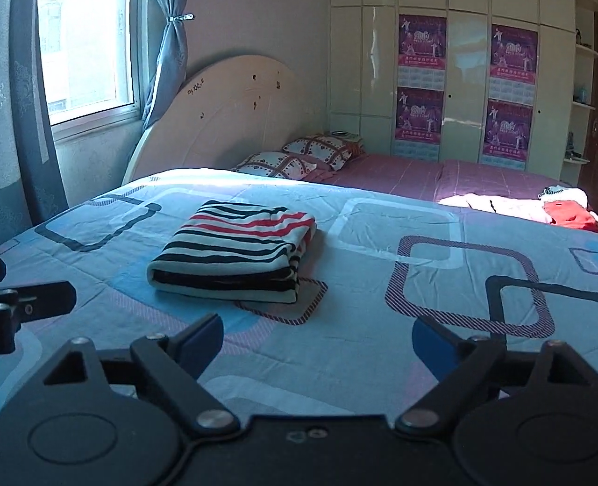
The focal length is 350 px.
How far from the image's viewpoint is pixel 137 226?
697 millimetres

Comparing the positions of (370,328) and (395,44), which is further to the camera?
(395,44)

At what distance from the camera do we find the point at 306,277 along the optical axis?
535 mm

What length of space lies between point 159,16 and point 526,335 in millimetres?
1624

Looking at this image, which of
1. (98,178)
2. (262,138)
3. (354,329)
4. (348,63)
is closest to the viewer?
(354,329)

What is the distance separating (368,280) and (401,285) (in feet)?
0.167

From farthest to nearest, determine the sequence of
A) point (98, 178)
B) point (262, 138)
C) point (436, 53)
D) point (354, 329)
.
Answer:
1. point (436, 53)
2. point (262, 138)
3. point (98, 178)
4. point (354, 329)

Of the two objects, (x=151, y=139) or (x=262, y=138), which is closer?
(x=151, y=139)

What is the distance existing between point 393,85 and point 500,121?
95.3cm

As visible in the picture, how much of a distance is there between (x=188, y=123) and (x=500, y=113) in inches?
93.39

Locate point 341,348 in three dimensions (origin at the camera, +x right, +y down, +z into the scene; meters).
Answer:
(0.049, 0.125, 0.396)

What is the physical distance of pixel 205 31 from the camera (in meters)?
1.474

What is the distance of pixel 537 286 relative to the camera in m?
0.476

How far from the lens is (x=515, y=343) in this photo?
0.370m

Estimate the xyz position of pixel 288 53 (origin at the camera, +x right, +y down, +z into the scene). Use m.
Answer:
(-0.092, -1.319, 2.172)

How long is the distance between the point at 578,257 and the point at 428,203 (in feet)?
1.246

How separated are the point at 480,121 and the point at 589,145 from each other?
1323 millimetres

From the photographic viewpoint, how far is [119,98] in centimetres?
124.6

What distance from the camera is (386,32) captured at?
2445 mm

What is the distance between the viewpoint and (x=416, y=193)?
5.601 feet

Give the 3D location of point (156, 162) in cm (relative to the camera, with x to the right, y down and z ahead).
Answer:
(-59.5, -33.2, 134.1)

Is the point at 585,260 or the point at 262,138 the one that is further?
the point at 262,138

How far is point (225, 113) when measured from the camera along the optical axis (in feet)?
5.514
